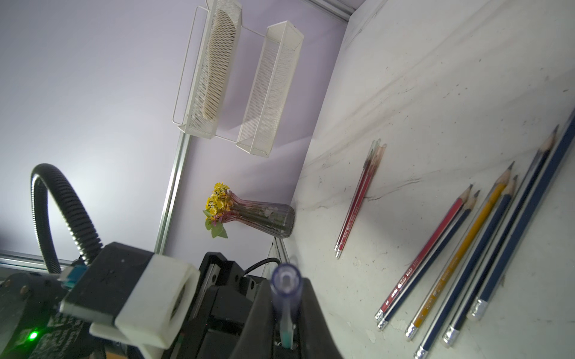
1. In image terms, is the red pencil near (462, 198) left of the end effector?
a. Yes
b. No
b
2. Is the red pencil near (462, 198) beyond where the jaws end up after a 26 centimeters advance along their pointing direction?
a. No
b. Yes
a
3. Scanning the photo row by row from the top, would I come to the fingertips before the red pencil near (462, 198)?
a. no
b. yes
a
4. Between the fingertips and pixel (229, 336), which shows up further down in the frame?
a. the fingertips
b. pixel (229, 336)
b
